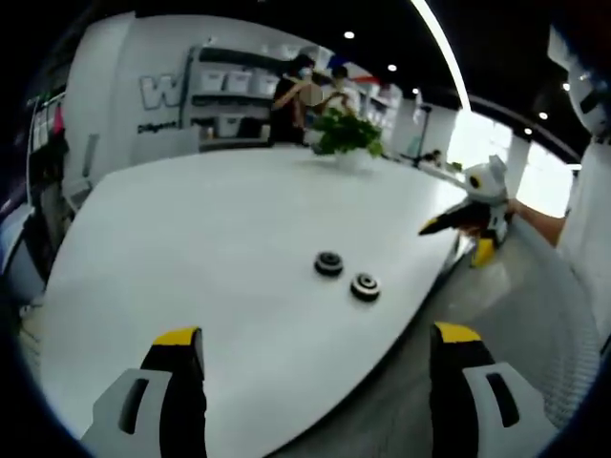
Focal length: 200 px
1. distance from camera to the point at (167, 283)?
222 millimeters
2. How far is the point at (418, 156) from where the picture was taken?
1865 millimeters
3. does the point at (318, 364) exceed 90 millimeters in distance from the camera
yes
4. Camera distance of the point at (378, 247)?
385 millimeters
